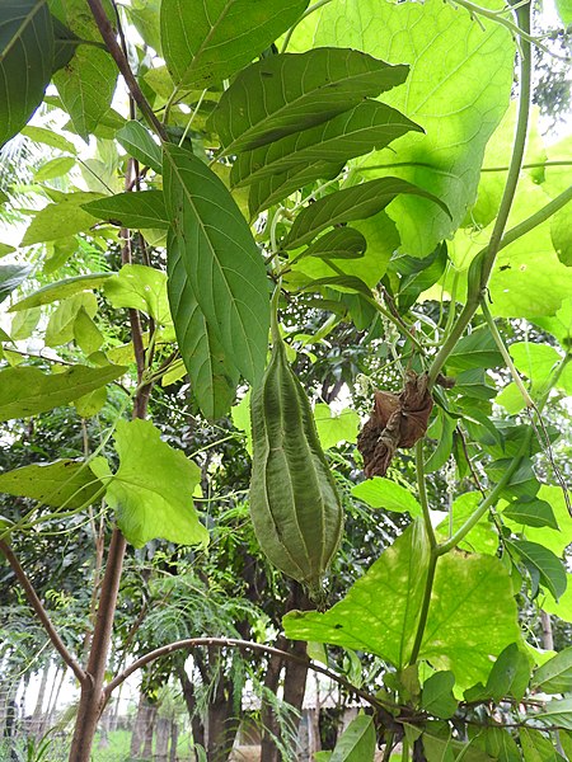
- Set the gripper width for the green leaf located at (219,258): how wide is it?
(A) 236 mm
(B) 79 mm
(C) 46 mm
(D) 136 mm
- C
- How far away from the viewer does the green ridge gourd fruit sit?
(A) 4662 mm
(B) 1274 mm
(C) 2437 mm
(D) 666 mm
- D
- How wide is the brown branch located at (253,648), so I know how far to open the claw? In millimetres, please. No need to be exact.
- 8 mm
